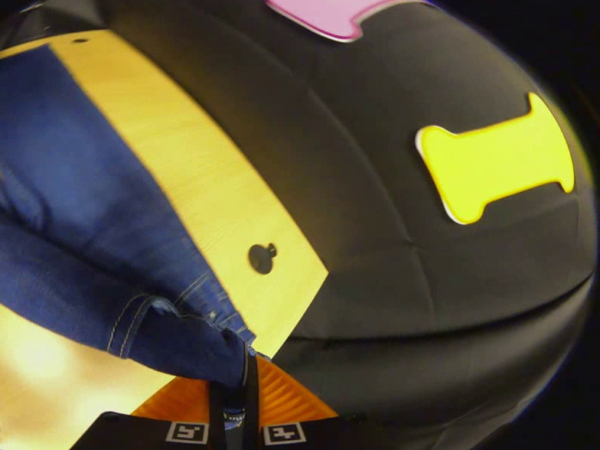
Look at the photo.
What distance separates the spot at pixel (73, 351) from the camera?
13.8 cm or so.
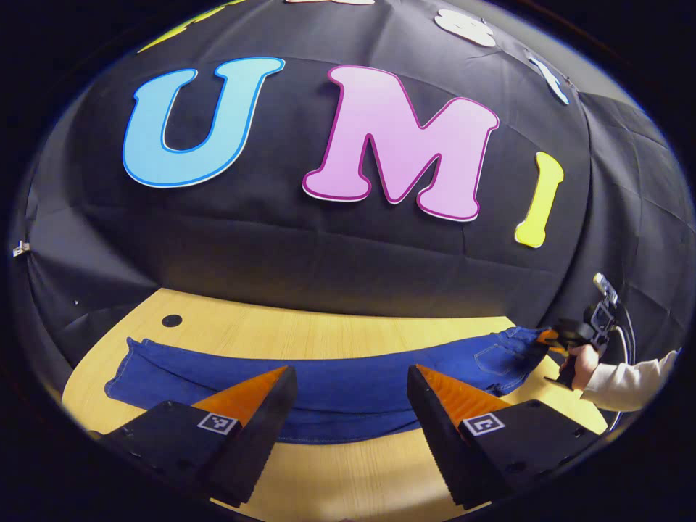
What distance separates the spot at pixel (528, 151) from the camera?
35.8 cm or so.
